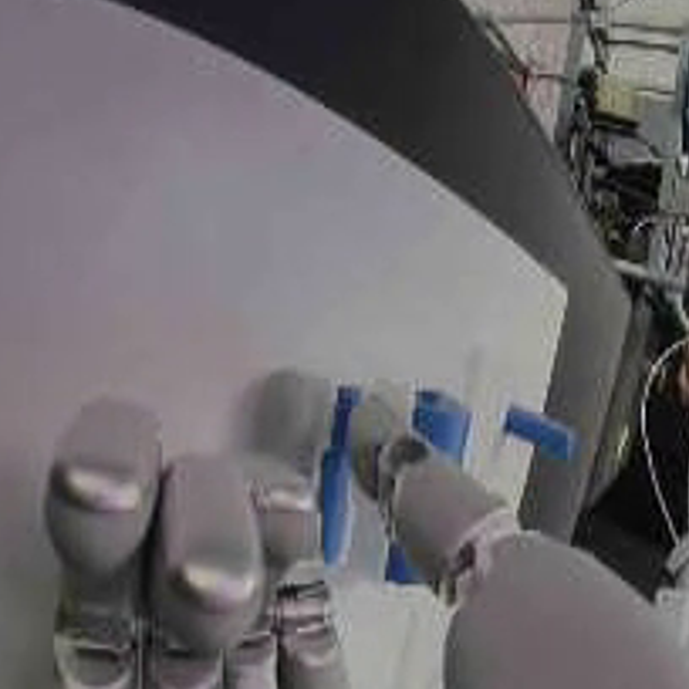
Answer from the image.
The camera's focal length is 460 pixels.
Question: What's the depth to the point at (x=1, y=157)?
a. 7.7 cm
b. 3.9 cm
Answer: a

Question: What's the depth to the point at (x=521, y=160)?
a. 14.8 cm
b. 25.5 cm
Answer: b

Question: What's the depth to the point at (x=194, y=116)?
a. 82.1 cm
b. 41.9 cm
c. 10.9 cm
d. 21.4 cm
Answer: c

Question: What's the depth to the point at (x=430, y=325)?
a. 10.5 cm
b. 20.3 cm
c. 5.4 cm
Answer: b

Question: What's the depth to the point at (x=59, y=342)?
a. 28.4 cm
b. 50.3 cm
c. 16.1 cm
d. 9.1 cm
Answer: d

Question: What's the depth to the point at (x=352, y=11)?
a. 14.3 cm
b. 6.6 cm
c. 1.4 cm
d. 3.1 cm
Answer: a

